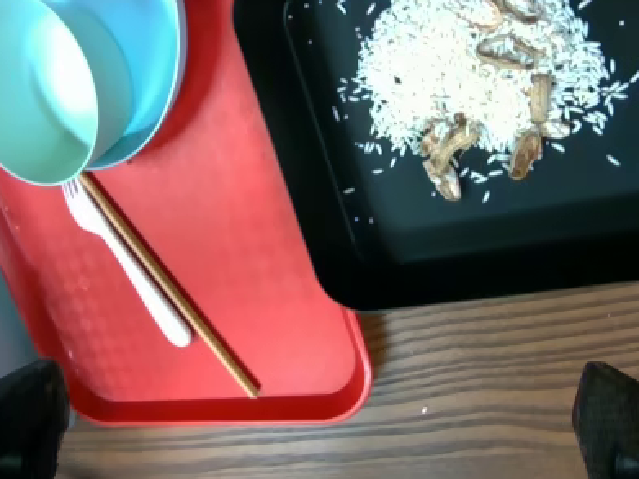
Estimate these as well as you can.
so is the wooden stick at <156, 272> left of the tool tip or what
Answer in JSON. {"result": true}
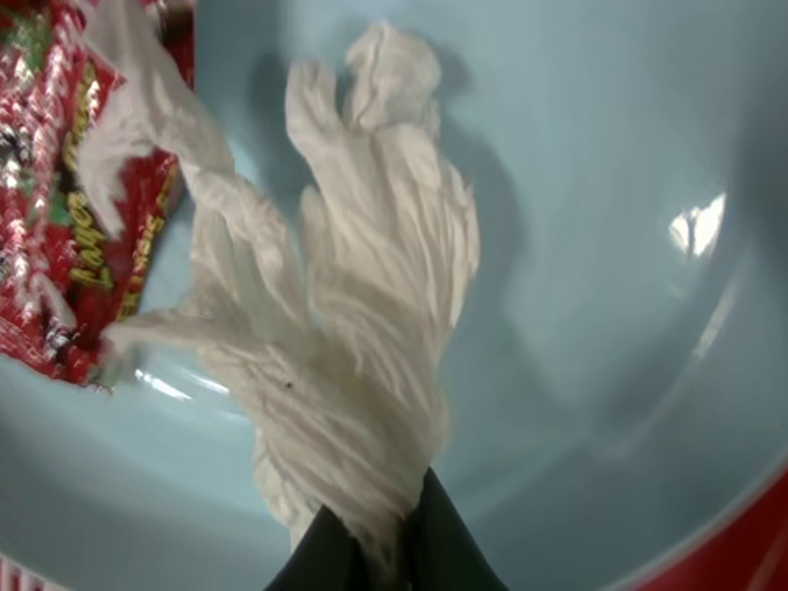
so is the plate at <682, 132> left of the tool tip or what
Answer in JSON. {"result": false}
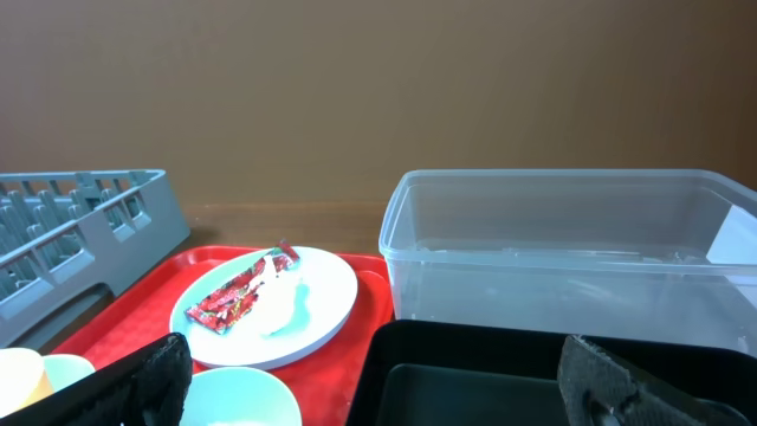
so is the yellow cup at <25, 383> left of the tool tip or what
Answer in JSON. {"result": true}
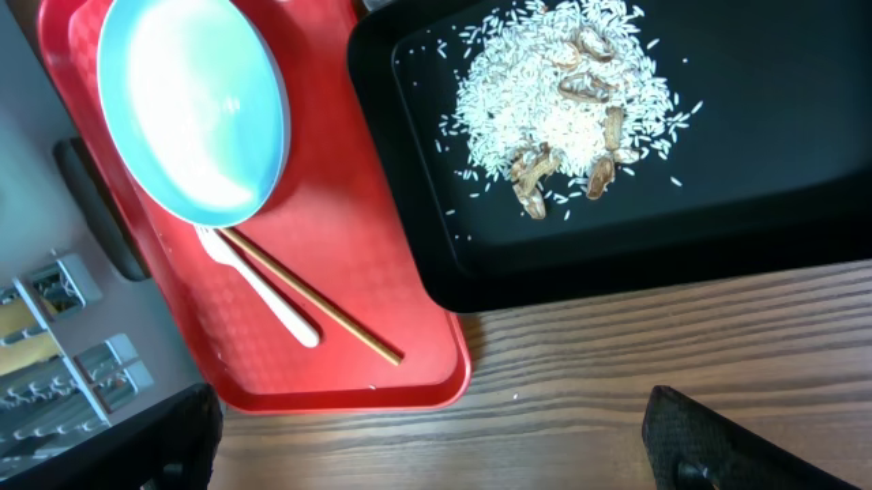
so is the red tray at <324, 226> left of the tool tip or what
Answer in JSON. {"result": true}
